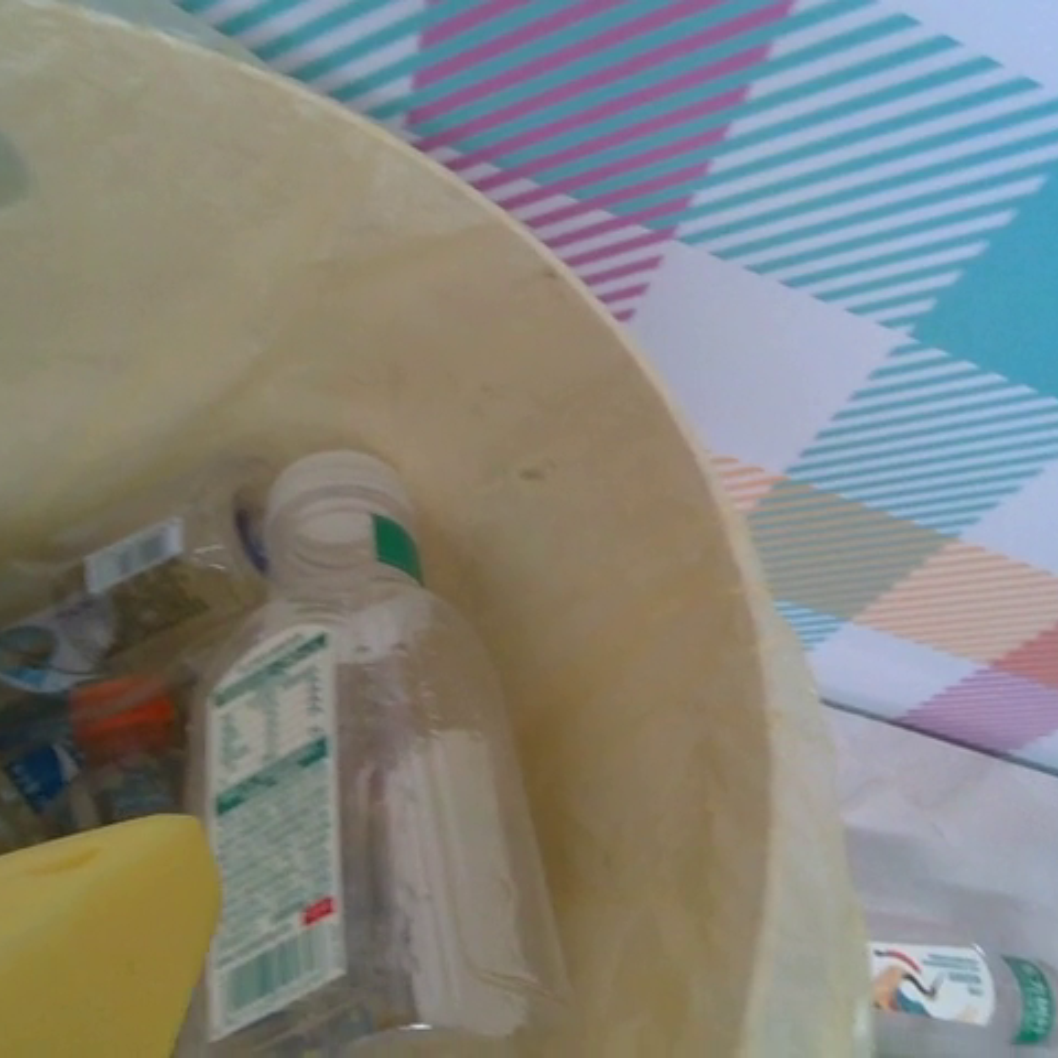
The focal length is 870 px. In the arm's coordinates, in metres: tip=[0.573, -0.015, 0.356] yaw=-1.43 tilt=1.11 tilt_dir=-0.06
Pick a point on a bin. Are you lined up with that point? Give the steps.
Bin: pixel (640, 662)
Spot straight below the gripper: (495, 955)
Gap right in the picture ≈ 0.025 m
Gap up in the picture ≈ 0.057 m
Picture right, in the arm's axes = (cos(yaw), sin(yaw)) = (cos(-1.43), sin(-1.43)) = (0.140, -0.990)
Picture up, in the arm's axes = (-sin(yaw), cos(yaw)) = (0.990, 0.140)
Move = gap right · picture right + gap up · picture up = 0.025 · (0.140, -0.990) + 0.057 · (0.990, 0.140) = (0.060, -0.017) m
New position = tip + move = (0.573, -0.015) + (0.060, -0.017) = (0.633, -0.032) m
Length of the move = √(0.060² + (-0.017)²) = 0.062 m
Lined up (within 0.02 m)? 0.062 ≥ 0.02, so no
